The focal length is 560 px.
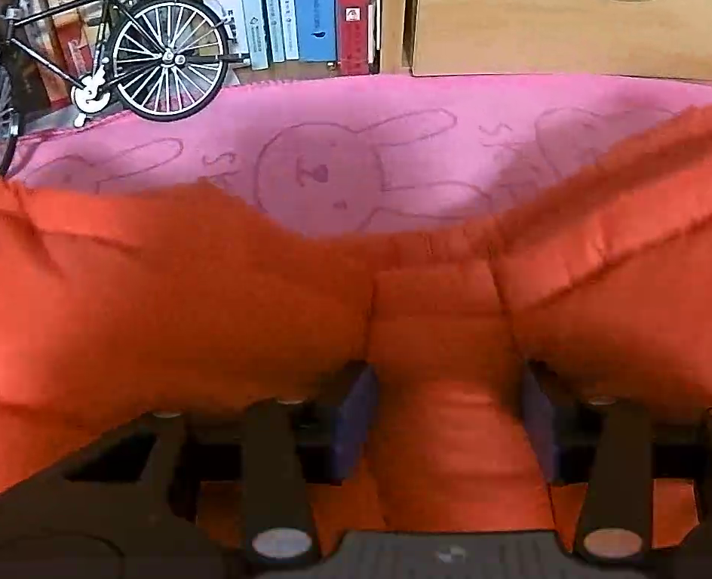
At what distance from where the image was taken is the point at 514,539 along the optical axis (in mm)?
62

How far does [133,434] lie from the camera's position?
88mm

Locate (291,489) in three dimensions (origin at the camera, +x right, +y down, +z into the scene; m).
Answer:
(-0.010, 0.028, 0.076)

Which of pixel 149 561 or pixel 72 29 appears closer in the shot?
pixel 149 561

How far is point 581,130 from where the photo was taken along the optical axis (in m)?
0.250

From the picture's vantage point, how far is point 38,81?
0.849 feet

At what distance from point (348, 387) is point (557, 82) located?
0.226 metres

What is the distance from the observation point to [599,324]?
0.122m

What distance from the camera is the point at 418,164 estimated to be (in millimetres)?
239

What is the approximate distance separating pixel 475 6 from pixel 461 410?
0.659 feet

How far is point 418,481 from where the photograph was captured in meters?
0.123

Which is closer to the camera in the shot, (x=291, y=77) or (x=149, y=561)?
(x=149, y=561)

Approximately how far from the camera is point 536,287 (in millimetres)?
136

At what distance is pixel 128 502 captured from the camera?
69 mm

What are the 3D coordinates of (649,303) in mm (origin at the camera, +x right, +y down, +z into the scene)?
(66, 4, 116)

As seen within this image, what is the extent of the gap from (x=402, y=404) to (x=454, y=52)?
0.198m

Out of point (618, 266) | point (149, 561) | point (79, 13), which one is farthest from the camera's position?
point (79, 13)

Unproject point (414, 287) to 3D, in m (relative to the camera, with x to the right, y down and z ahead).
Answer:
(0.016, 0.000, 0.153)

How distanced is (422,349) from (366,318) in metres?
0.018

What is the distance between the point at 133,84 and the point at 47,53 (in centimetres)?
5.9

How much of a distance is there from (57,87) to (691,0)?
1.167 ft

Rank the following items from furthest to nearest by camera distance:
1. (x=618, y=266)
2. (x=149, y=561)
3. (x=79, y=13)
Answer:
1. (x=79, y=13)
2. (x=618, y=266)
3. (x=149, y=561)

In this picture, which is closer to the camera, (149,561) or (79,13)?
(149,561)
